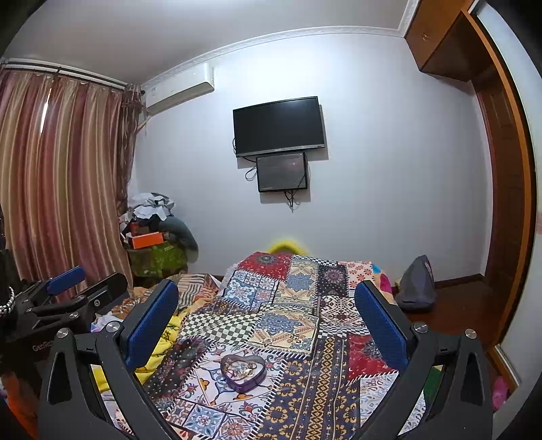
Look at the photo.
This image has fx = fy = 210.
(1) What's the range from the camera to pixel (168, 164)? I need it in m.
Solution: 1.967 meters
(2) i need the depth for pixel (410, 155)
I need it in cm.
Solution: 133.0 centimeters
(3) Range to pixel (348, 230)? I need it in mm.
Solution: 1594 millimeters
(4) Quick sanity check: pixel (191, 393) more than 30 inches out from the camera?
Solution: no
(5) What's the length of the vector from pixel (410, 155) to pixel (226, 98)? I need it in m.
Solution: 1.695 meters
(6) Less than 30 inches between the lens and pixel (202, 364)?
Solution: yes
